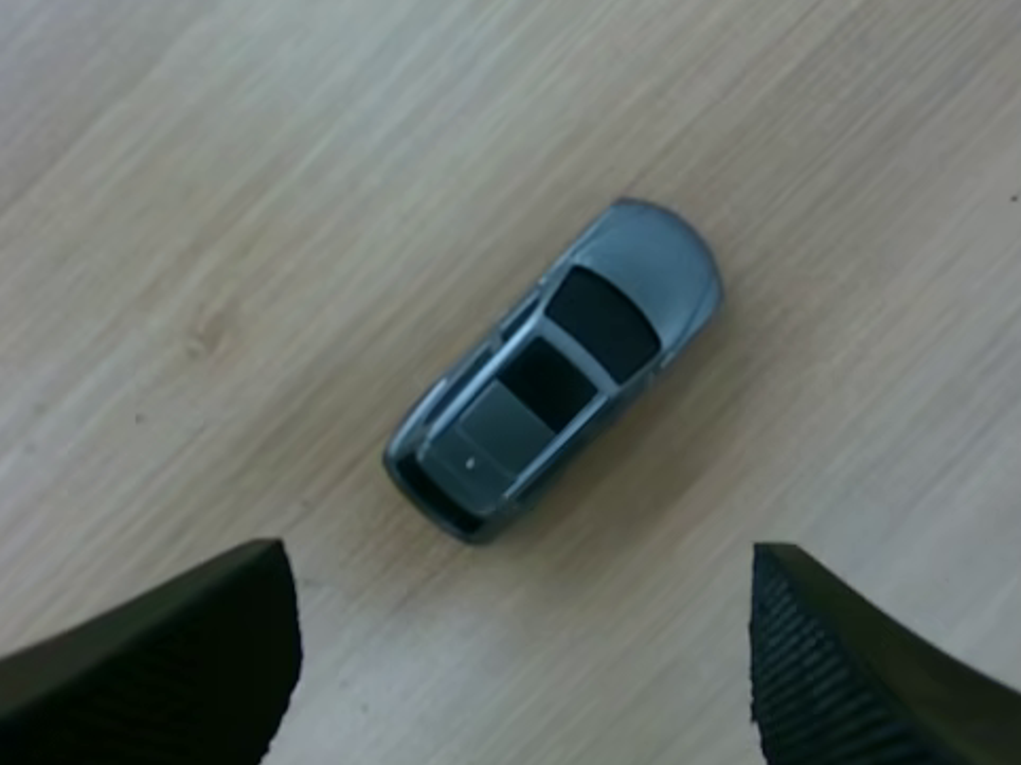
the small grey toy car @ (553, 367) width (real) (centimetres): 2.4
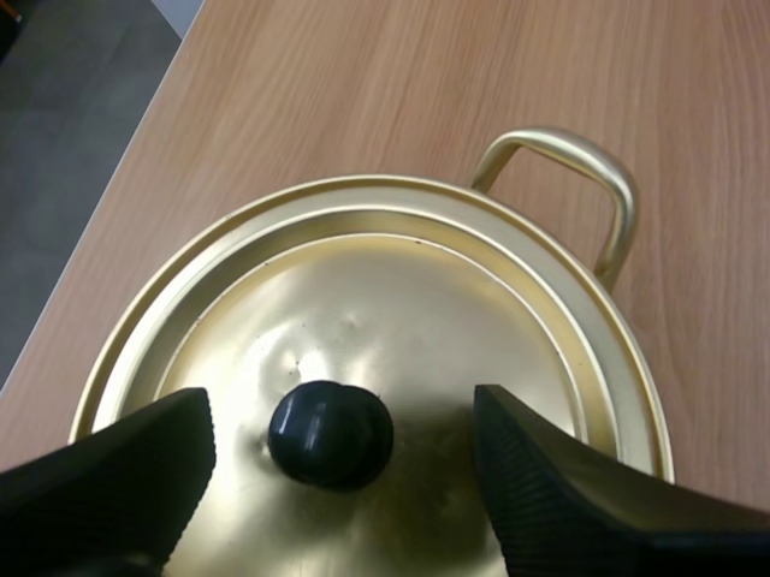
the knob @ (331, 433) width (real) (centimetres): 3.2
